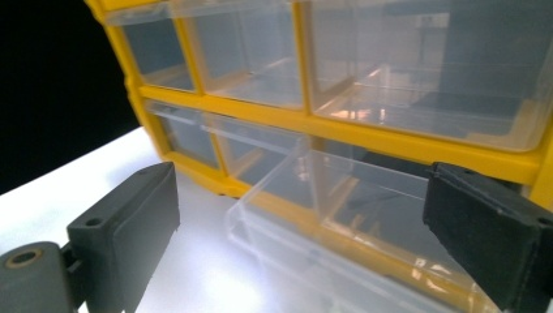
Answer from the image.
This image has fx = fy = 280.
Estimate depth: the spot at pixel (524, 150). approximately 5 inches
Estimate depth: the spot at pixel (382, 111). approximately 6 inches
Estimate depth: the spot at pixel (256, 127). approximately 9 inches
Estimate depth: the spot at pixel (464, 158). approximately 5 inches
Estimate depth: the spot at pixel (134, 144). approximately 19 inches
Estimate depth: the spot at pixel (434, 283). approximately 7 inches
